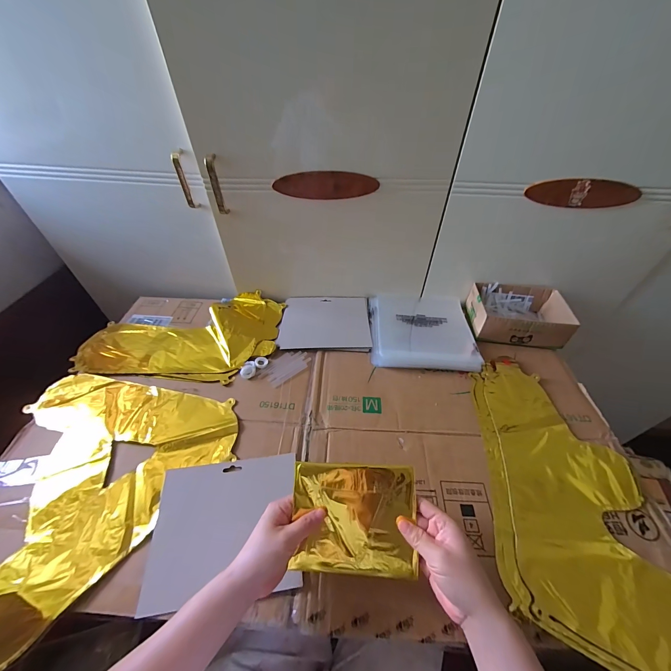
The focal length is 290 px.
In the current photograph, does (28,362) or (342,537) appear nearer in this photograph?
(342,537)

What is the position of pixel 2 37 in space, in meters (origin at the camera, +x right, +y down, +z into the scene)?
(-0.838, -0.750, 0.738)

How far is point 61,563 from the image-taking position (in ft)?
1.225

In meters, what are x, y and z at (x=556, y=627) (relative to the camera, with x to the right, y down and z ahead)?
(0.257, 0.340, 0.341)

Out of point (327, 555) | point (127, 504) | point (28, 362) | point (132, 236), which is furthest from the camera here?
point (132, 236)

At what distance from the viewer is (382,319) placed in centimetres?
67.2

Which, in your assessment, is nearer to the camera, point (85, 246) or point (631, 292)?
point (631, 292)

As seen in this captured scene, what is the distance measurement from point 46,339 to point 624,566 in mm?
1159

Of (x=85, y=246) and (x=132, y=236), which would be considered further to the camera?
(x=132, y=236)

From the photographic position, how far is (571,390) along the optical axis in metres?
0.563

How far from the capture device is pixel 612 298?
66.6 centimetres

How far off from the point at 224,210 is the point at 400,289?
0.435 meters

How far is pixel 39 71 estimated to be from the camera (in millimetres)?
837

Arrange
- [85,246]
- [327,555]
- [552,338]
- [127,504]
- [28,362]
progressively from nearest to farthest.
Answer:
[327,555]
[127,504]
[552,338]
[28,362]
[85,246]

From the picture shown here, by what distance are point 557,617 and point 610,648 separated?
5.7 centimetres

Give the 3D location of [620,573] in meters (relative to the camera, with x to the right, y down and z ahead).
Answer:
(0.364, 0.304, 0.375)

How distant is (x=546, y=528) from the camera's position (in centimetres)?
40.5

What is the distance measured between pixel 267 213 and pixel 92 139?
0.877 m

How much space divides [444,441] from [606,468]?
0.249 m

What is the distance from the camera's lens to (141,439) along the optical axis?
0.481 metres

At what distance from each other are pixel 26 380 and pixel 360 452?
30.44 inches

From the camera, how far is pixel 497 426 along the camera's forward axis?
0.503 metres

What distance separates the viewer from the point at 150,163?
1.176 m
